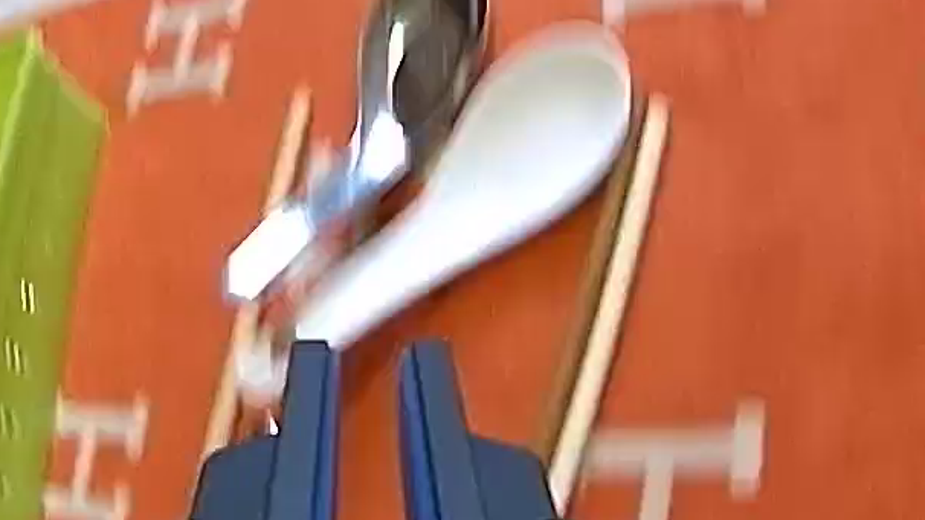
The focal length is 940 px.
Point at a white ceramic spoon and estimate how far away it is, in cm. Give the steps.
Pixel: (538, 136)
Edges: (393, 316), (614, 38)
Apparent size = √((614 - 393)² + (316 - 38)²) = 355 px
Actual size ≈ 8.9 cm
Distance from the camera = focal length × actual size / apparent size = 940 × 8.9 / 355 = 23.6 cm
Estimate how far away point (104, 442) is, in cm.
27.1
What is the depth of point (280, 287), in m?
0.26
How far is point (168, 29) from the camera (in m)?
0.34
